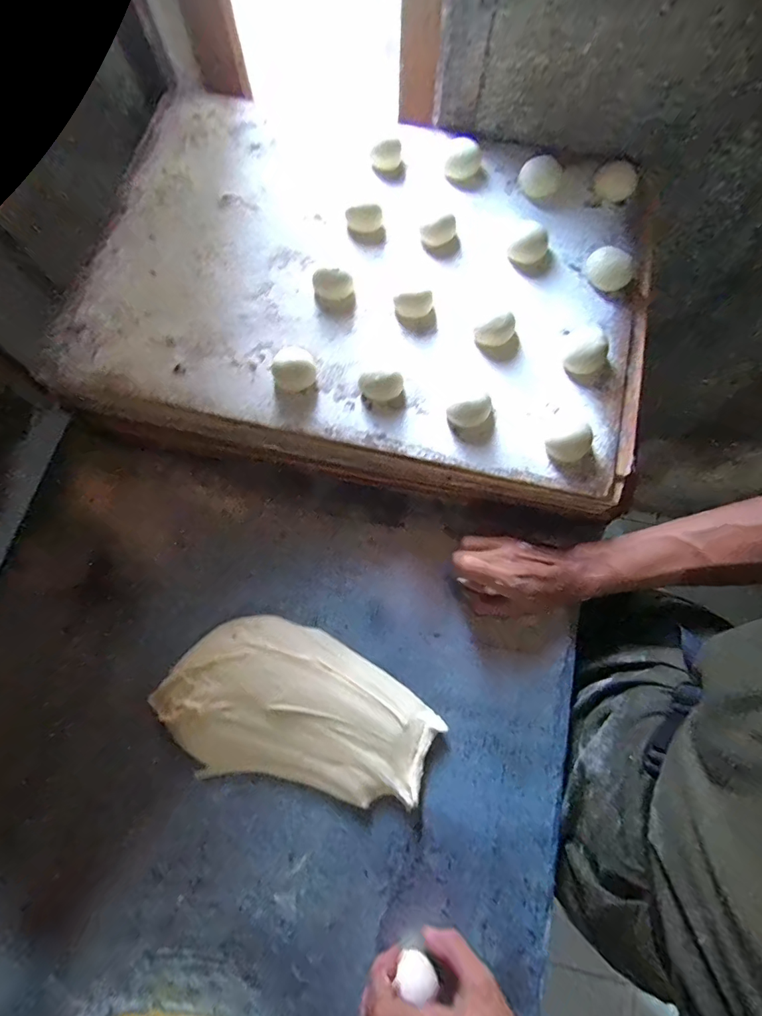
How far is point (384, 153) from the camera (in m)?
0.517
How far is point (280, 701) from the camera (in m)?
0.426
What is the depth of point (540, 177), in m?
0.504
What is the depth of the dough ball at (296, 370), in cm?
44.2
